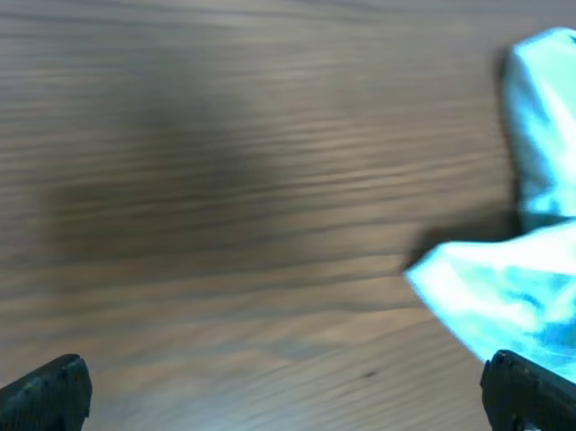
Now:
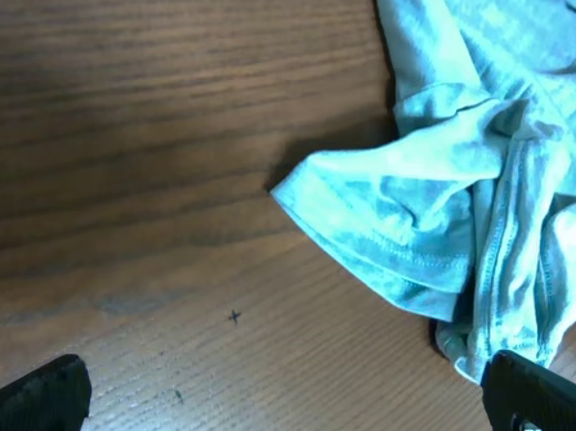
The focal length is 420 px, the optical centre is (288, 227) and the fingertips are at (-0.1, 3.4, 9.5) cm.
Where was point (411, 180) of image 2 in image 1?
[538, 272]
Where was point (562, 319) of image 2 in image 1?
out of view
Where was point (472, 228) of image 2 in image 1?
out of view
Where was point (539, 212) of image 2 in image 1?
out of view
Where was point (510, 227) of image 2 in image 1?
out of view
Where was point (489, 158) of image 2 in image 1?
out of view
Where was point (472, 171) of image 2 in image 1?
out of view
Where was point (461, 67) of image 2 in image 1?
out of view
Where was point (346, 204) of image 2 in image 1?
[473, 289]
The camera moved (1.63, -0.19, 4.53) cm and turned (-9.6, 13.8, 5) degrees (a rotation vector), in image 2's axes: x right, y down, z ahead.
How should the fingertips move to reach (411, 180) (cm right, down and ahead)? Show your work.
Match in image 1: (538, 272)
Lens distortion: small
With the camera's turn undone = (538, 272) rotated by (9.6, -13.8, -5) degrees = (416, 185)
Shift in x = 416 - 411 = 5 px, too small to triangulate
Estimated depth ≈ 21.8 cm
Right of the camera = (x - centre x) * depth / focal length = (411 - 288) * 21.8 / 420 = 6.4 cm
Down from the camera = (y - centre y) * depth / focal length = (180 - 227) * 21.8 / 420 = -2.4 cm
Offset = (right, down, depth) - fingertips = (6.4, -2.4, 21.8) - (-0.1, 3.4, 9.5) = (6.5, -5.8, 12.3) cm
Would the fingertips close on that exact spot? no
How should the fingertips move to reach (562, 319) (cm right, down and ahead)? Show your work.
Match in image 1: out of view, so can't triangulate
Estimated depth ≈ 25.2 cm
Right of the camera ≈ 16.6 cm
Down from the camera ≈ 5.6 cm
Offset = (right, down, depth) - fingertips = (16.6, 5.6, 25.2) - (-0.1, 3.4, 9.5) = (16.7, 2.2, 15.7) cm
Would the fingertips close on that exact spot? no
